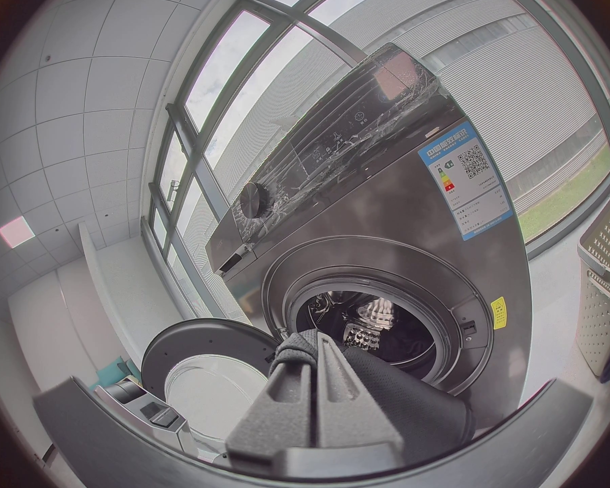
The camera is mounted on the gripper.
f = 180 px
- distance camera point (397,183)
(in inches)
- ~6.7 inches.
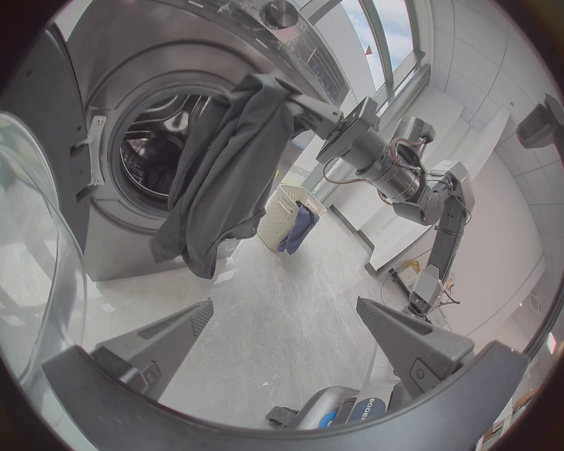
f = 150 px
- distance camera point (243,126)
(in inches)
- ~6.3 inches.
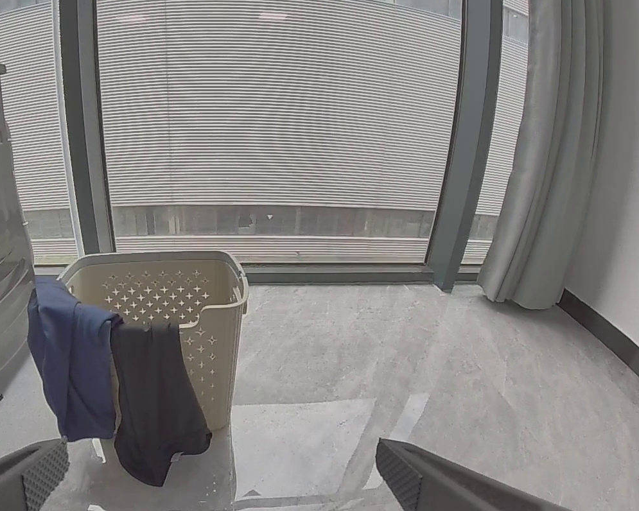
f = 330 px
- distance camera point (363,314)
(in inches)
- ~50.2 inches.
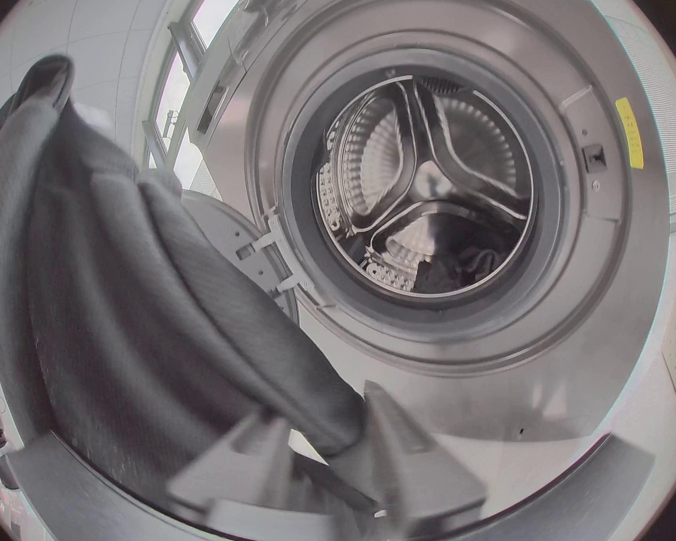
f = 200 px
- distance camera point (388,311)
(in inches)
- ~11.5 inches.
